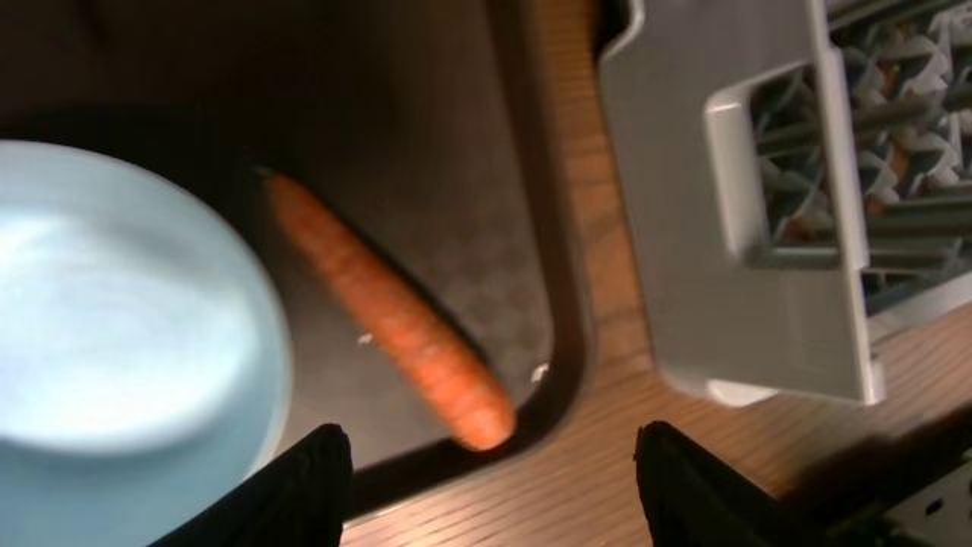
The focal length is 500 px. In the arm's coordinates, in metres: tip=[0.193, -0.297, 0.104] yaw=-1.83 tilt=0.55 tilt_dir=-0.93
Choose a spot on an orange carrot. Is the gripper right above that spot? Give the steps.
Orange carrot: pixel (386, 328)
Going straight down, the gripper lands at: (399, 360)
Offset right in the image ≈ -0.005 m
Offset up in the image ≈ 0.011 m
Image right, in the arm's axes = (cos(yaw), sin(yaw)) = (cos(-1.83), sin(-1.83)) = (-0.256, -0.967)
Image up, in the arm's axes = (-sin(yaw), cos(yaw)) = (0.967, -0.256)
Move = offset right × image right + offset up × image up = -0.005 × (-0.256, -0.967) + 0.011 × (0.967, -0.256) = (0.012, 0.002) m
New position = tip + move = (0.193, -0.297) + (0.012, 0.002) = (0.205, -0.295) m
Distance to move = √(0.012² + 0.002²) = 0.012 m
Lined up (within 0.02 m)? 0.012 < 0.02, so yes
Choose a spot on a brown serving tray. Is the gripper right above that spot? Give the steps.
Brown serving tray: pixel (530, 228)
Going straight down, the gripper lands at: (399, 360)
Offset right in the image ≈ 0.061 m
Offset up in the image ≈ 0.050 m
Image right, in the arm's axes = (cos(yaw), sin(yaw)) = (cos(-1.83), sin(-1.83)) = (-0.256, -0.967)
Image up, in the arm's axes = (-sin(yaw), cos(yaw)) = (0.967, -0.256)
Move = offset right × image right + offset up × image up = 0.061 × (-0.256, -0.967) + 0.050 × (0.967, -0.256) = (0.033, -0.072) m
New position = tip + move = (0.193, -0.297) + (0.033, -0.072) = (0.226, -0.369) m
Distance to move = √(0.033² + (-0.072)²) = 0.079 m
Lined up (within 0.02 m)? 0.079 ≥ 0.02, so no
